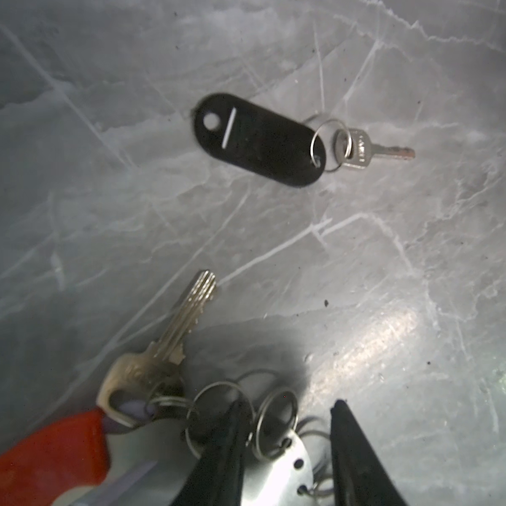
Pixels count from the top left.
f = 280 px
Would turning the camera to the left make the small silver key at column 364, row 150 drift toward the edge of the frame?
yes
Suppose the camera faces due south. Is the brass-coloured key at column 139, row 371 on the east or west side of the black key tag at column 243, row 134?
east
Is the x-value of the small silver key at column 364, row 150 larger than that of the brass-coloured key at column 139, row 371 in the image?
yes
